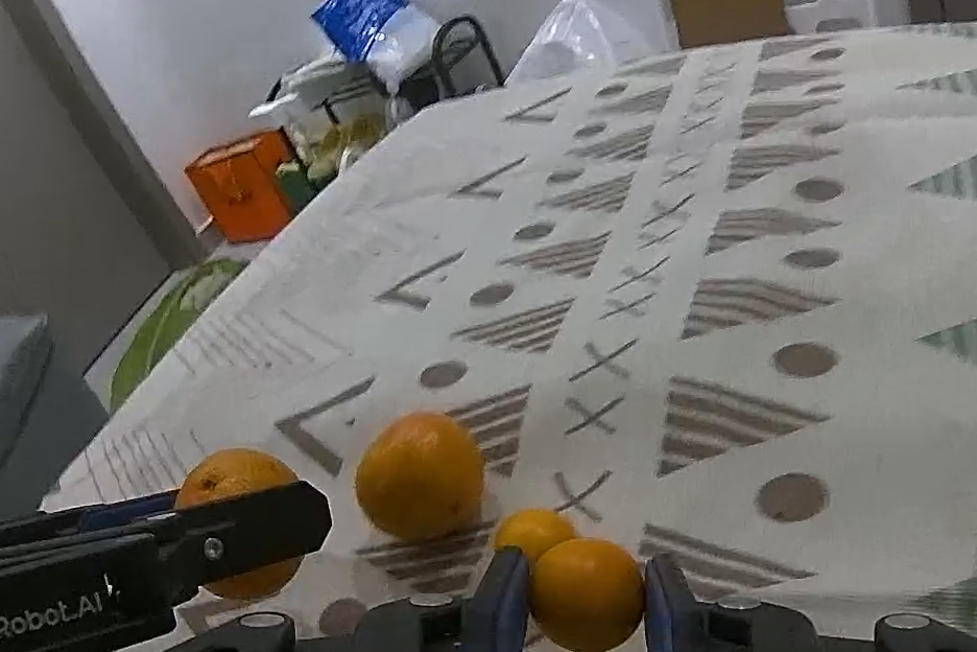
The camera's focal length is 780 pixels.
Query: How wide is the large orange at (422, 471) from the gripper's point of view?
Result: Approximately 3.8 cm.
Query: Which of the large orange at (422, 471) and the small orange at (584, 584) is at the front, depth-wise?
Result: The small orange.
